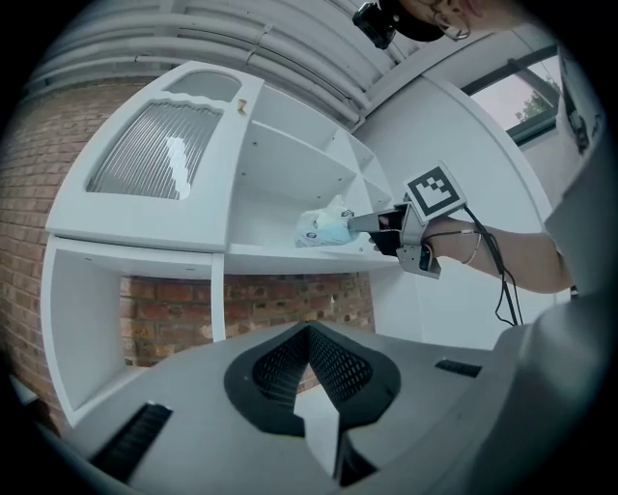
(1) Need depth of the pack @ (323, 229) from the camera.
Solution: 27.3 cm.
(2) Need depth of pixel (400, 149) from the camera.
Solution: 89.9 cm.
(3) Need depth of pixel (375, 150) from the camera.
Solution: 108.0 cm.
